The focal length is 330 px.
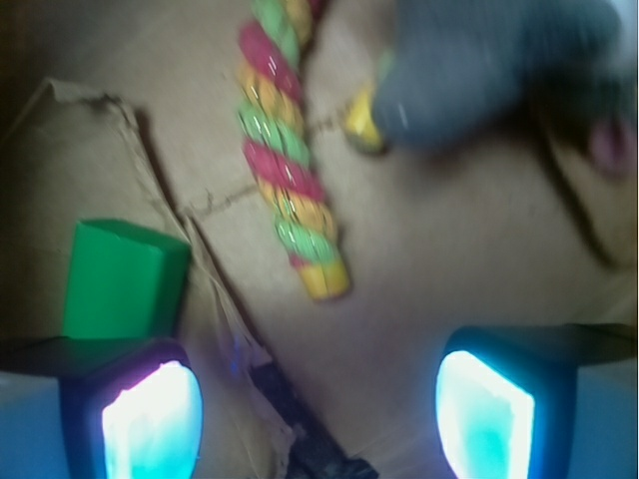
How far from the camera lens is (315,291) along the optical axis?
0.095 meters

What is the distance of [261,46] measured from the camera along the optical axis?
9.1 cm

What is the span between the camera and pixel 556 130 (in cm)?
8.5

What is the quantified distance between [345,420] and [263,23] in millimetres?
123

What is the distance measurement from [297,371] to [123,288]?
58mm

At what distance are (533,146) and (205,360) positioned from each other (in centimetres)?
12.2

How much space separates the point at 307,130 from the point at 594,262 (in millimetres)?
98

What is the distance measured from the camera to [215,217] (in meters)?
0.106

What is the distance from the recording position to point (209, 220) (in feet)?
0.350

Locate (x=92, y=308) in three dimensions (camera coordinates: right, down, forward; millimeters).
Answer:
(-61, 19, 92)

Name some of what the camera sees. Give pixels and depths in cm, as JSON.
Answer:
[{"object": "grey plush", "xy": [489, 71], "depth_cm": 5.7}]

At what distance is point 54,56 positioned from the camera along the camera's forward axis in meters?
0.105

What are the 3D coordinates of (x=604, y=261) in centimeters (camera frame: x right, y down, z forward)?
(9.3, 0.5, 9.3)

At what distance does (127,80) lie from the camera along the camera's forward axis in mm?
105

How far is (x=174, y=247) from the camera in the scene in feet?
0.309
